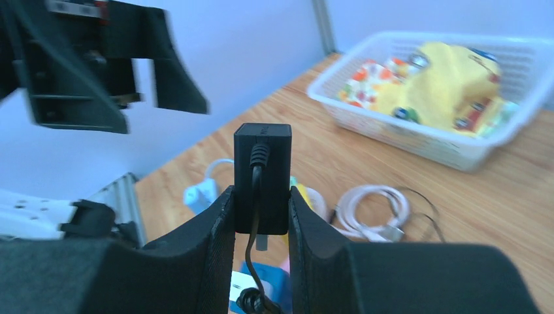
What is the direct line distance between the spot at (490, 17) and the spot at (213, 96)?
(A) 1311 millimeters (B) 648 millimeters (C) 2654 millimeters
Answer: B
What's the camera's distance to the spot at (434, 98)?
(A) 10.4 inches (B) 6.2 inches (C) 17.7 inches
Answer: C
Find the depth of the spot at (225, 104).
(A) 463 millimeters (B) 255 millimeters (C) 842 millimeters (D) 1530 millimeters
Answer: C
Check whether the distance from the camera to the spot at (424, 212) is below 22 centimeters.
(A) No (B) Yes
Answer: A
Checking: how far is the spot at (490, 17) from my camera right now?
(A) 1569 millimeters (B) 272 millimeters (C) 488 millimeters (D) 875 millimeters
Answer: C
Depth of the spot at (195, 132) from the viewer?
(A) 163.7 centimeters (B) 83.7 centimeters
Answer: B
